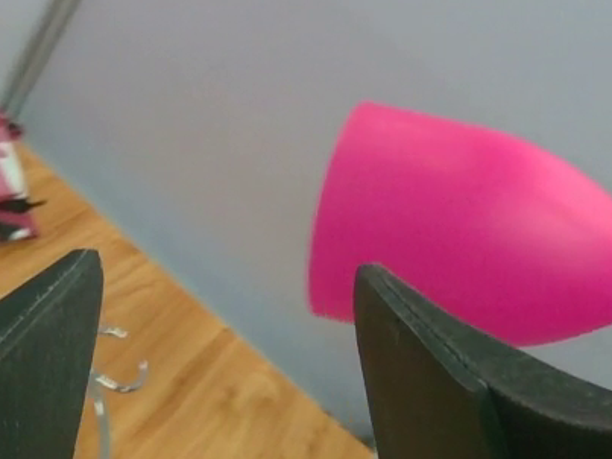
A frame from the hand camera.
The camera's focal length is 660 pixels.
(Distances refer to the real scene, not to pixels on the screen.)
A straight line from the spot at (586, 256) to the spot at (31, 257) would be 671 millimeters long.
Looking through the camera, the spot at (386, 436) is about 118 millimeters away.
Of the two, the spot at (182, 332) and the spot at (5, 435), the farther is the spot at (182, 332).
The camera is separated from the spot at (600, 37) by 744 millimeters.
